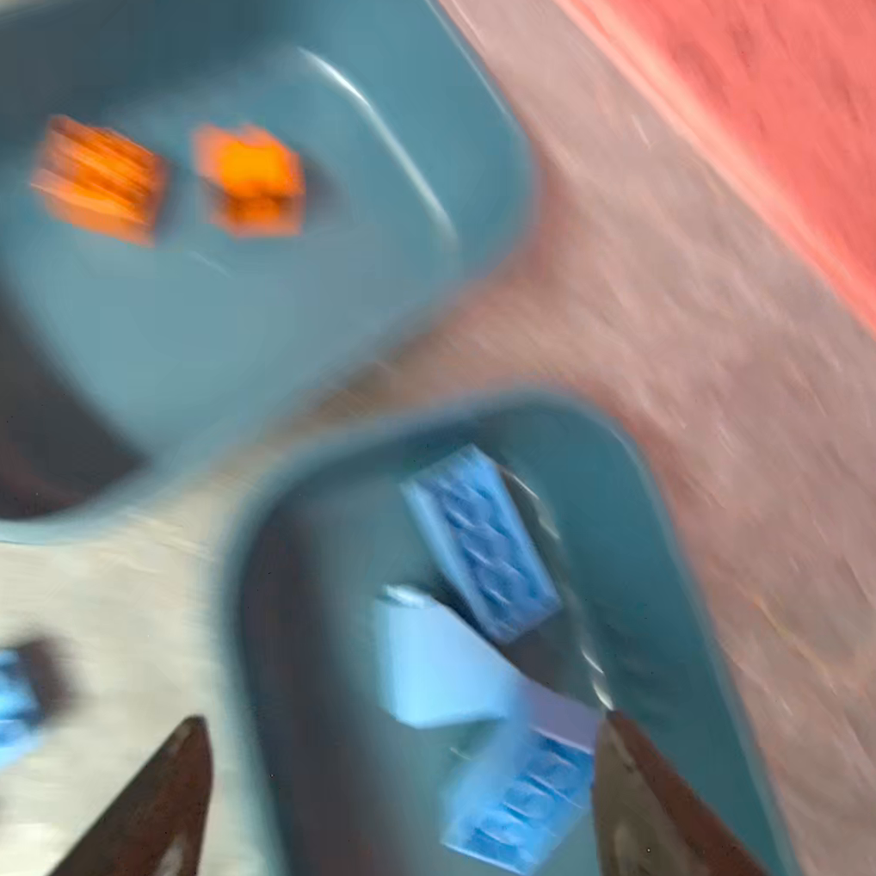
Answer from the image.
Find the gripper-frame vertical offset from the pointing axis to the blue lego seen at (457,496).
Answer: It's 46 millimeters down in the gripper's frame.
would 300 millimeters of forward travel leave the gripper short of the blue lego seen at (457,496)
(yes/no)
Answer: No.
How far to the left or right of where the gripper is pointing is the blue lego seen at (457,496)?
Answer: Right by 1 inch.
